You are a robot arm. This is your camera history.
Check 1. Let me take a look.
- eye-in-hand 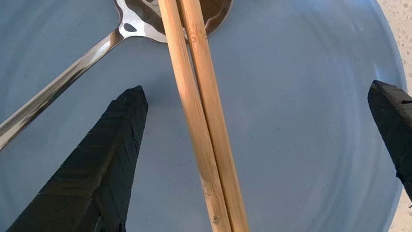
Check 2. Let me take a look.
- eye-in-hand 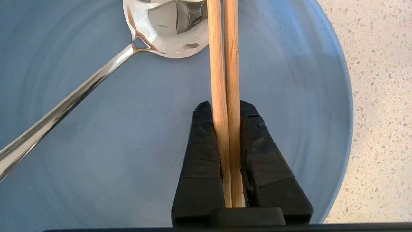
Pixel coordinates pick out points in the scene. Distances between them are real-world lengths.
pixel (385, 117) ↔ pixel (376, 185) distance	64 millimetres
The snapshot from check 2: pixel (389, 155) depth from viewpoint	193 millimetres
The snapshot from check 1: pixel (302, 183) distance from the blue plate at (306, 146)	22 millimetres
